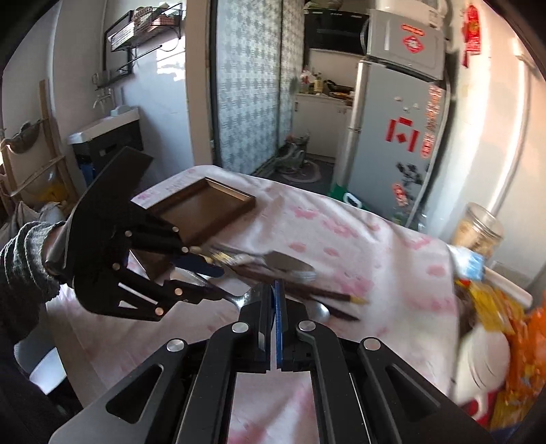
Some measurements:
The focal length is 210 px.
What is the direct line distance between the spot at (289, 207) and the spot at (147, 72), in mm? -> roughly 948 mm
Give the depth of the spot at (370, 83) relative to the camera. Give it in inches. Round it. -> roughly 23 in
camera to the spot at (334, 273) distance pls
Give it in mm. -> roughly 331 mm
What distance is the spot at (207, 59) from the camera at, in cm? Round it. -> roughly 71 cm
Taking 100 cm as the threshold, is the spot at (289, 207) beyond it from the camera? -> nope
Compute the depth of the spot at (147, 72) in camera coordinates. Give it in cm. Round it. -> roughly 64 cm
